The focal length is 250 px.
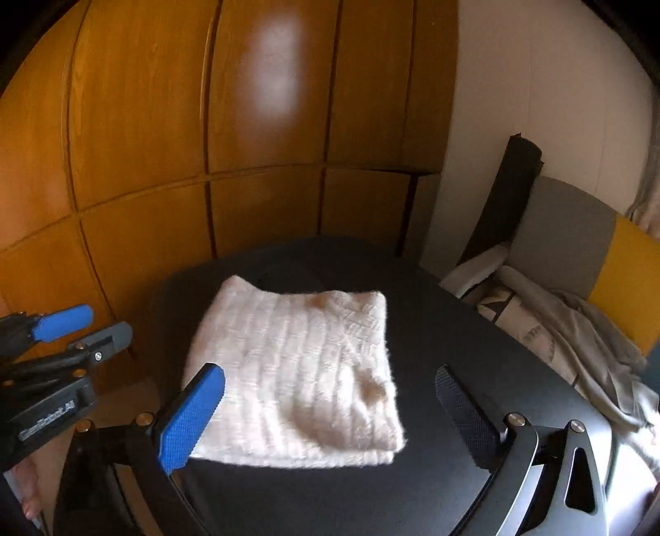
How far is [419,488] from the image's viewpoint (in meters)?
0.217

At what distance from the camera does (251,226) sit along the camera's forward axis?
0.757 metres

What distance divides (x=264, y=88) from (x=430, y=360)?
2.564 ft

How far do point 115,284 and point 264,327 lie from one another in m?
0.582

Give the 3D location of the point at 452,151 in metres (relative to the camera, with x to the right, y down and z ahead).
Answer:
(0.666, -0.736, 1.107)

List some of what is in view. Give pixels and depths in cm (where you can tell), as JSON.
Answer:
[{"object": "folded knit", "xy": [297, 375], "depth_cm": 26.7}, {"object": "chair", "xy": [578, 231]}, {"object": "wardrobe panels", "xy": [165, 144], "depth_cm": 46.8}, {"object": "black bench", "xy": [454, 330], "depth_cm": 45.5}]

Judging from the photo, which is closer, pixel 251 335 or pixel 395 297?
pixel 251 335

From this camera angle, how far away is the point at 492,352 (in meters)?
0.403

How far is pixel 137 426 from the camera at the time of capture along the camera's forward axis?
0.057 m

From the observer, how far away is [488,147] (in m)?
0.925

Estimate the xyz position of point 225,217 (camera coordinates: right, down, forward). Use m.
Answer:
(-0.304, -0.208, 0.690)

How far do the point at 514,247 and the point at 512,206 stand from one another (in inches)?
7.33

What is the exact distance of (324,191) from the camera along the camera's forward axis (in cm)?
84.8

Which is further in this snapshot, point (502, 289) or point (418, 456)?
point (502, 289)

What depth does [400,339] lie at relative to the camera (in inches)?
17.20

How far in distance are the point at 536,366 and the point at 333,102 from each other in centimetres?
92.3

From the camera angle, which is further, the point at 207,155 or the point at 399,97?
the point at 399,97

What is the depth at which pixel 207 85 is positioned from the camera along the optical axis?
0.437 m
